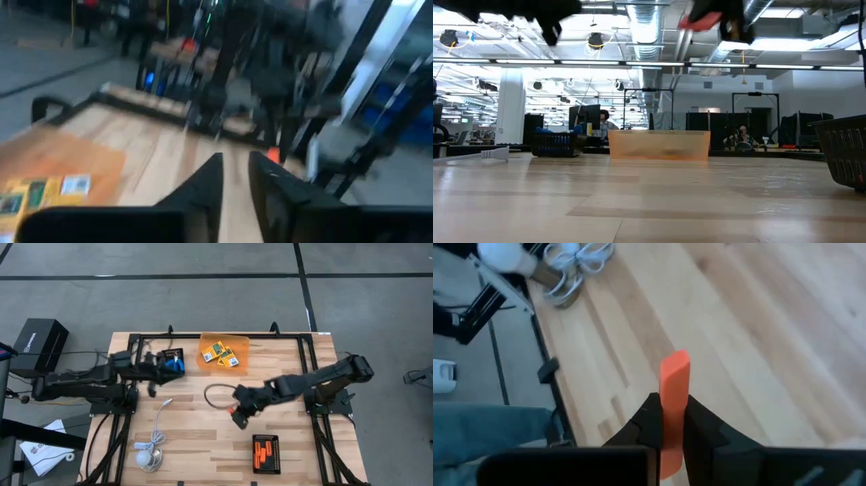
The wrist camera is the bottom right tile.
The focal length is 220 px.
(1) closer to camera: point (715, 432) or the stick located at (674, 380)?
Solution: Of point (715, 432) and the stick located at (674, 380), nearest the camera position is point (715, 432).
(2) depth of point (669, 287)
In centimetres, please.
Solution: The camera is separated from point (669, 287) by 32.7 cm.
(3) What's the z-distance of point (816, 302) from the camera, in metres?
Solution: Seen from the camera, point (816, 302) lies at a depth of 0.238 m.
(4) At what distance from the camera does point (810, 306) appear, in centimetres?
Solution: The camera sees point (810, 306) at a depth of 24.0 cm.
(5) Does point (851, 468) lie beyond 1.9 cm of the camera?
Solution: yes
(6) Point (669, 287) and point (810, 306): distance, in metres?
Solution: The Euclidean distance from point (669, 287) to point (810, 306) measures 0.179 m.
